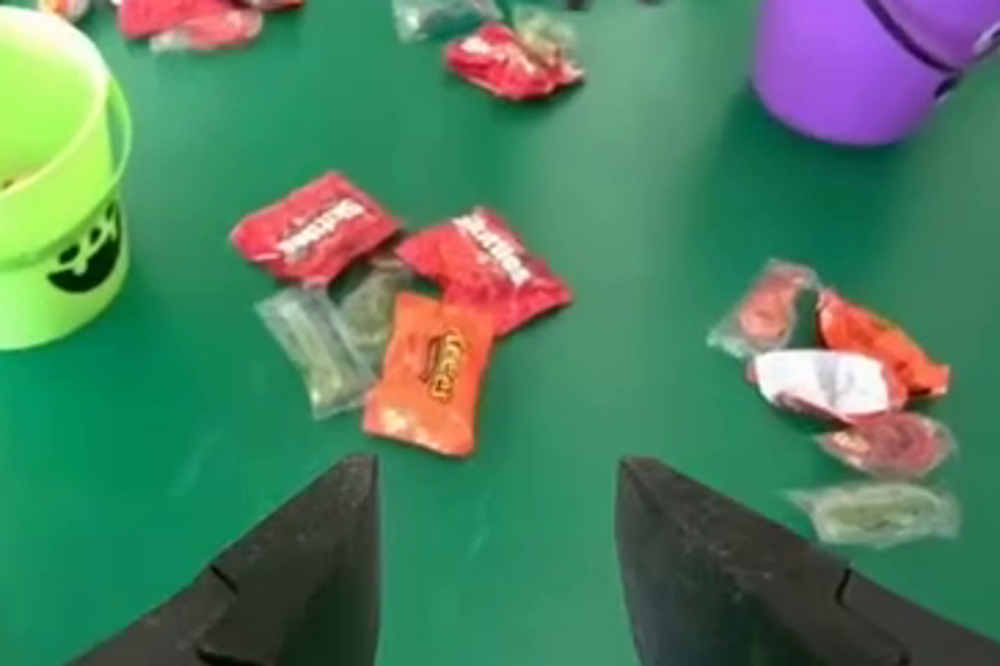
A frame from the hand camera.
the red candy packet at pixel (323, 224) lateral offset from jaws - Left: 6.7 centimetres.
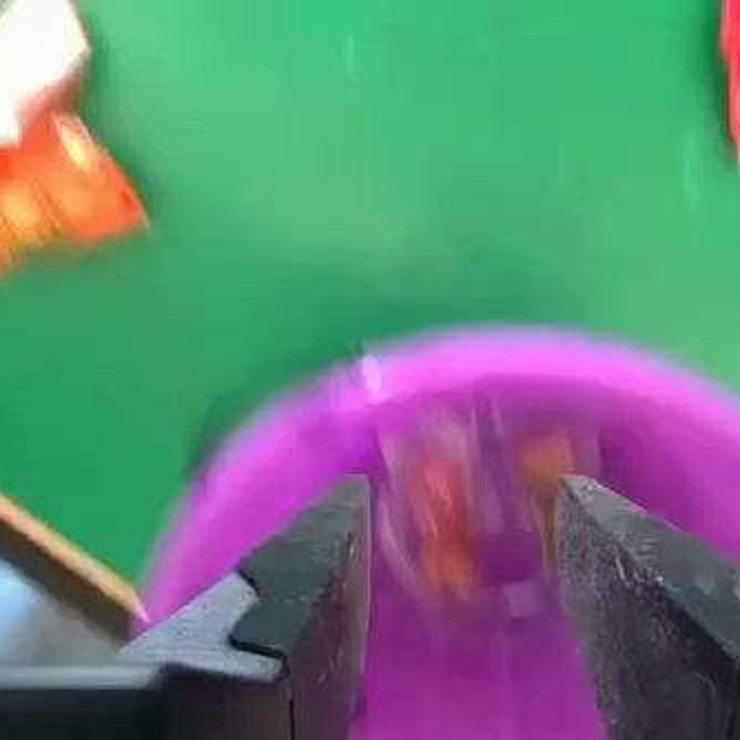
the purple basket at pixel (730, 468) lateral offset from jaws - Right: 5.6 centimetres.
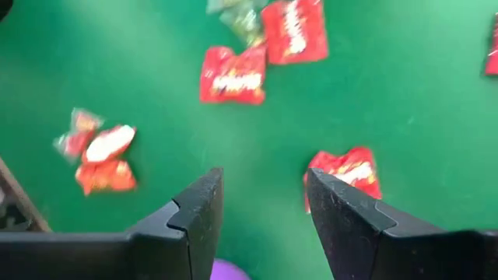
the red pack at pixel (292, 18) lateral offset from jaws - Right: 4.5 centimetres.
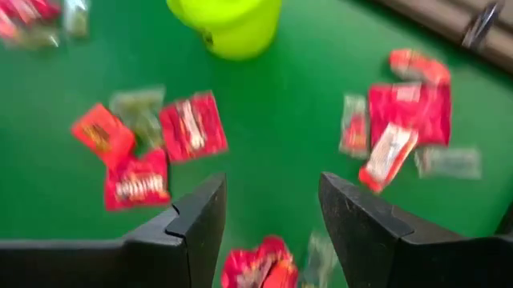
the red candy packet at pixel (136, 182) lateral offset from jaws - Left: 15.1 centimetres.
